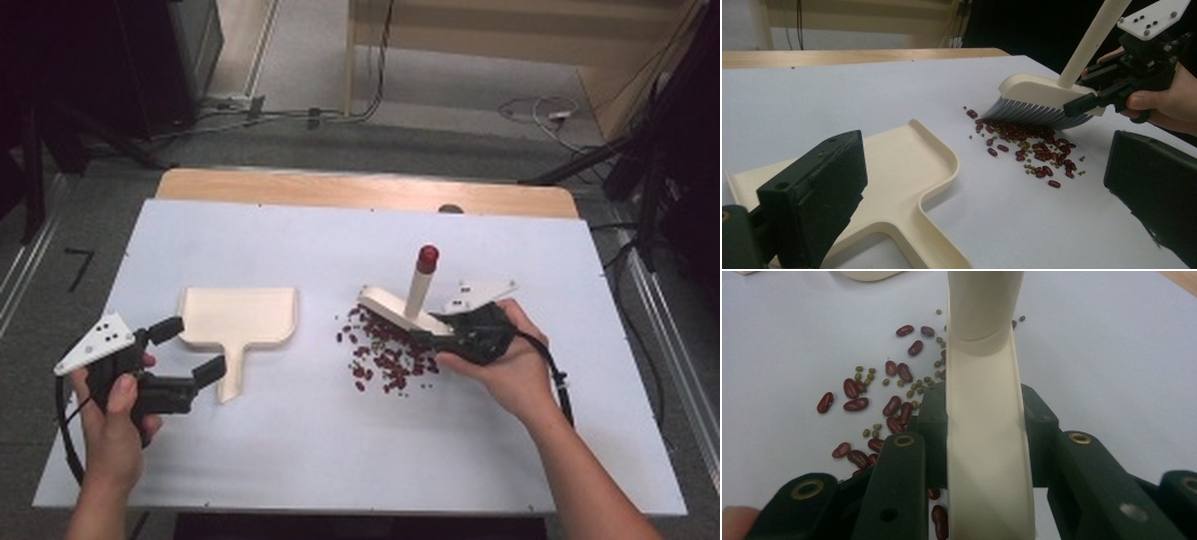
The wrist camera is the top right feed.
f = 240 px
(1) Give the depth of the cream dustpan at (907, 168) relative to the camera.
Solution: Around 244 millimeters
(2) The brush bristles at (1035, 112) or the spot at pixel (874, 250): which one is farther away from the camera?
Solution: The brush bristles at (1035, 112)
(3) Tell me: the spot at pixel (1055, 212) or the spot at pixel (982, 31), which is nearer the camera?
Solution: The spot at pixel (1055, 212)
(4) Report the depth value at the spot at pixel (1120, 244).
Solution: Around 242 millimeters
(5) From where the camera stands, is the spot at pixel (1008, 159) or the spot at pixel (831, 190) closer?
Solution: The spot at pixel (831, 190)
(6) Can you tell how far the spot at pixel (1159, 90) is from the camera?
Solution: Around 297 millimeters
